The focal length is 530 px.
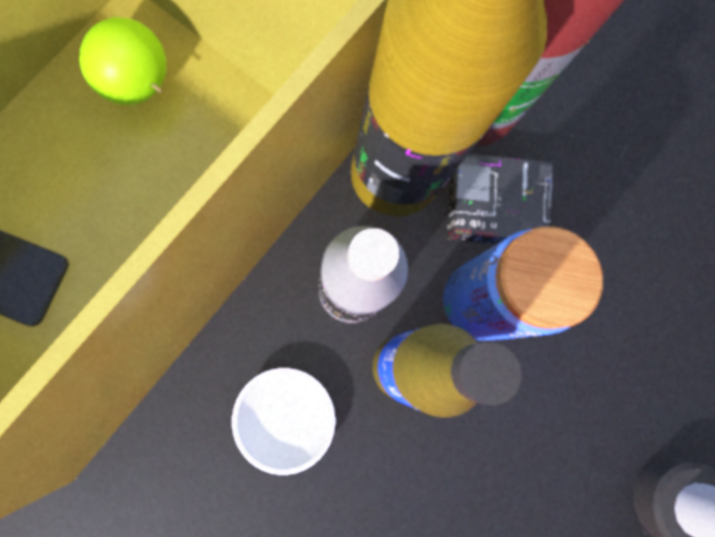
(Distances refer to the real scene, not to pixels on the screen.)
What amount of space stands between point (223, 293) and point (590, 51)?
44.0cm

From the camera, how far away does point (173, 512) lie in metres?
0.451

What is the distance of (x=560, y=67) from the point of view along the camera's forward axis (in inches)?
15.94

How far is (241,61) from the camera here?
50.4cm

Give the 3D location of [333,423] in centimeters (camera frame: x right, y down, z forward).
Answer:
(-2.2, 13.3, 45.5)

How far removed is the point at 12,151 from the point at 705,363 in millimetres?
680

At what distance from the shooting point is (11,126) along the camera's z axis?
49.2 centimetres

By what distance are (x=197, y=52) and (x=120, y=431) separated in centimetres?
36.9

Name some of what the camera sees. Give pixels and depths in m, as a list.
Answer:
- bottle (445,370): 0.291 m
- jar (525,286): 0.358 m
- box (498,198): 0.496 m
- bowl (282,420): 0.469 m

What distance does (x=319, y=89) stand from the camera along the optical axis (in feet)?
1.032

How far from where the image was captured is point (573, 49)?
0.380 m

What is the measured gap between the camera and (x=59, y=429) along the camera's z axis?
0.321 meters

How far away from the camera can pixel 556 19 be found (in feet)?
1.120

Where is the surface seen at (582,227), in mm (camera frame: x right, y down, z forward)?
(214, -40, 529)
